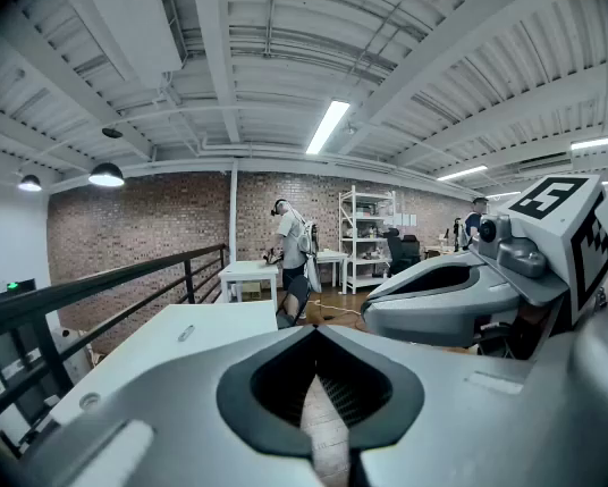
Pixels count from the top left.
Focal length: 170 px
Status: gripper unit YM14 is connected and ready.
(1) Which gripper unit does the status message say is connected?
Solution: The connected gripper unit is YM14.
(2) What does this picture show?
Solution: It shows a brick-walled workspace with people, white tables and shelves, seen past grey gripper equipment in the foreground.
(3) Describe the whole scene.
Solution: This is a wide-angle view of an indoor workspace with brick walls and a white beamed ceiling. A person in a light T-shirt stands at a white table near a white shelving unit, and another person is partly visible on the right. Grey gripper hardware fills the foreground, with a dark railing on the left.
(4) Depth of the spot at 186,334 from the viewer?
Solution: It's roughly 57 centimetres from the lens.
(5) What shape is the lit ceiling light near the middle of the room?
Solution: A long, thin rectangle
